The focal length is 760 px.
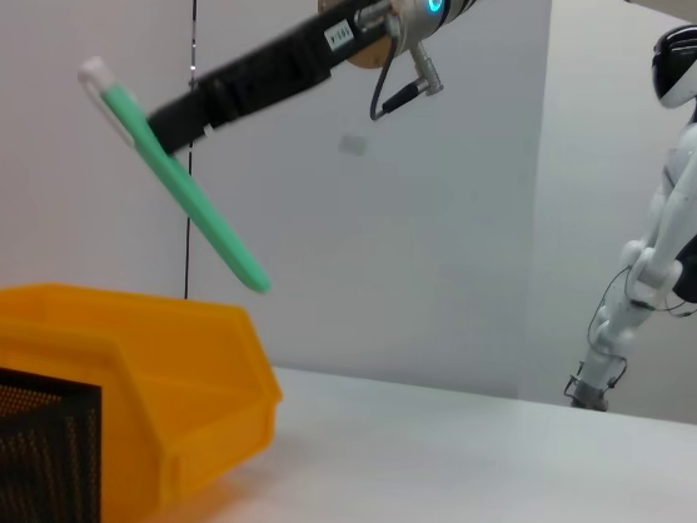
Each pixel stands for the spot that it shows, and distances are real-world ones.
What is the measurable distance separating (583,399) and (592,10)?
1.218 meters

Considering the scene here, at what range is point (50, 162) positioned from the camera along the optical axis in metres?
0.679

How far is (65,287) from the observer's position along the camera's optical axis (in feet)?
1.942

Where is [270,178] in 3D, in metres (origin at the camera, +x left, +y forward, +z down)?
(0.088, 0.869, -0.095)

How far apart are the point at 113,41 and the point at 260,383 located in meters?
0.399

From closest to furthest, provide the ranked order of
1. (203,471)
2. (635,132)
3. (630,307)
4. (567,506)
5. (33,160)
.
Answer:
(203,471)
(567,506)
(33,160)
(630,307)
(635,132)

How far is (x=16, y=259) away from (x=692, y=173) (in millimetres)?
1605

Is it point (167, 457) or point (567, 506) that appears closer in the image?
point (167, 457)

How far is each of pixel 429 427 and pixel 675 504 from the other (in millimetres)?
217

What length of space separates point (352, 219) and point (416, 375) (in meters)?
0.190

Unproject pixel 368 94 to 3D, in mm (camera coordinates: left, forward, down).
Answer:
(-22, 834, -182)

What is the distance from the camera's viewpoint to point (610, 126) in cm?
239.5

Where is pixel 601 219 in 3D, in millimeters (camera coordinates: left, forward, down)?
(-799, 2425, -132)

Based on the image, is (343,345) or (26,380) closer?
(26,380)

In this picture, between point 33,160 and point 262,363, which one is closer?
point 262,363

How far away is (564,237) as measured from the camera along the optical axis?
8.067 ft

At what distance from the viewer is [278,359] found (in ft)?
2.910

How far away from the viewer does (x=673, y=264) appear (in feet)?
6.119

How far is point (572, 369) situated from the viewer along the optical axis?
8.174 ft

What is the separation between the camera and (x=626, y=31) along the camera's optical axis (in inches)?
93.07

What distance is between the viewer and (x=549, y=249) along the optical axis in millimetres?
2474

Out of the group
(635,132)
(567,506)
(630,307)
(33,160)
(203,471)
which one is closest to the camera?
(203,471)

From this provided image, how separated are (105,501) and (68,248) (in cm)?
33.0
